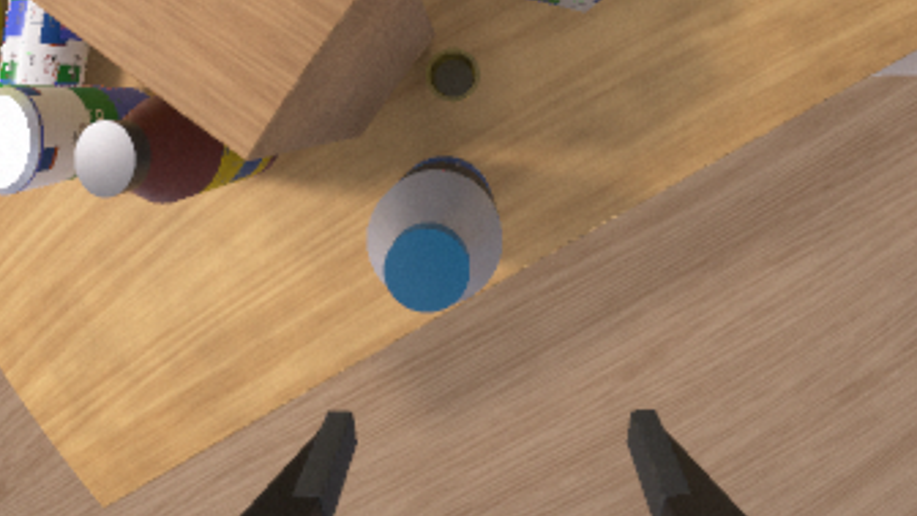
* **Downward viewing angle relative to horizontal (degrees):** 77
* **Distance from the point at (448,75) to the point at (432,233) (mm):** 178
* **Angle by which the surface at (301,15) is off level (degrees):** 0
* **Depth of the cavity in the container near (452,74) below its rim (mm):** 30
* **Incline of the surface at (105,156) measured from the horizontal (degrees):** 0
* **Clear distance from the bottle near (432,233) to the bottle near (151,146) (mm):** 79
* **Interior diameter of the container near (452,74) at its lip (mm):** 25
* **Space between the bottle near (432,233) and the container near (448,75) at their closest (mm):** 32
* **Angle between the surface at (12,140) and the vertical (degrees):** 90
